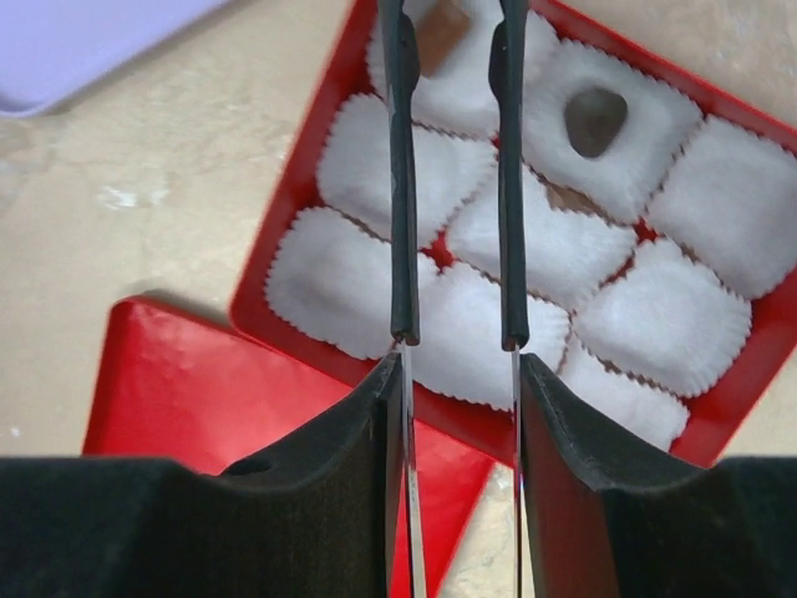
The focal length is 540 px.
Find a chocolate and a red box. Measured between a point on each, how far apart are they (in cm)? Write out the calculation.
Chocolate: at (595, 109), depth ≈ 26.6 cm
Red box: at (786, 310), depth ≈ 26.9 cm
Offset across the image ≈ 13.8 cm
Depth offset = 26.9 − 26.6 = 0.3 cm
Total distance = √(offset across the image² + depth offset²) = √(13.8² + 0.3²) = 13.8 cm
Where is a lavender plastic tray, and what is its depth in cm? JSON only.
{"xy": [28, 49], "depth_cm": 29.9}
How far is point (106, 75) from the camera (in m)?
0.30
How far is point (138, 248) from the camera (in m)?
0.32
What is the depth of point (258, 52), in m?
0.29
